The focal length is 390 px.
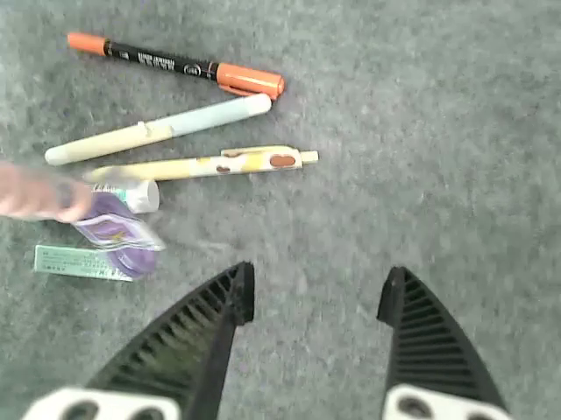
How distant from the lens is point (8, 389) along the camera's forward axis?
0.771 ft

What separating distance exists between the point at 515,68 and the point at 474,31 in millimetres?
34

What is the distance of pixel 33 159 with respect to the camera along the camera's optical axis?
0.814ft

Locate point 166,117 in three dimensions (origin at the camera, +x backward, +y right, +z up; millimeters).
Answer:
(-247, -77, 58)

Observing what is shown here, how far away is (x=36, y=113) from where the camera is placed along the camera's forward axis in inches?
9.91

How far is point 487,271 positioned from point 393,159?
0.275 feet

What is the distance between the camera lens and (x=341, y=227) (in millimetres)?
234

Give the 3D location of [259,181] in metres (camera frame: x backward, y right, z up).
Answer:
(-0.240, -0.018, 0.018)

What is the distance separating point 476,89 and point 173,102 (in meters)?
0.185

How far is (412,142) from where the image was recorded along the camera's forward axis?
0.780ft

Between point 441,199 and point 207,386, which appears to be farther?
point 441,199

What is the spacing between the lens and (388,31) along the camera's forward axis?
0.809 ft

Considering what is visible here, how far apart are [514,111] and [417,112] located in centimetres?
5.7

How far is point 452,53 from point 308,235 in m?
0.142

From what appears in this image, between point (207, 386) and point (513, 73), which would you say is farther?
point (513, 73)

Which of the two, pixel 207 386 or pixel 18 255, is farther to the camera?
pixel 18 255

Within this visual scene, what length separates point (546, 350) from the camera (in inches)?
8.72

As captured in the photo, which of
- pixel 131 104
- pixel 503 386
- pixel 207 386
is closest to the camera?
pixel 207 386

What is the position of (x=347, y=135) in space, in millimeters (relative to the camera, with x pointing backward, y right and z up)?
(-240, 35, 46)

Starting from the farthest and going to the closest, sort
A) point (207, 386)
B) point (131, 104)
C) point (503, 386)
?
1. point (131, 104)
2. point (503, 386)
3. point (207, 386)

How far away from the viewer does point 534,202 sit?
0.230 metres

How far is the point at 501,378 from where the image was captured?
22.1 centimetres

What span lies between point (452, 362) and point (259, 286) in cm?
15.7
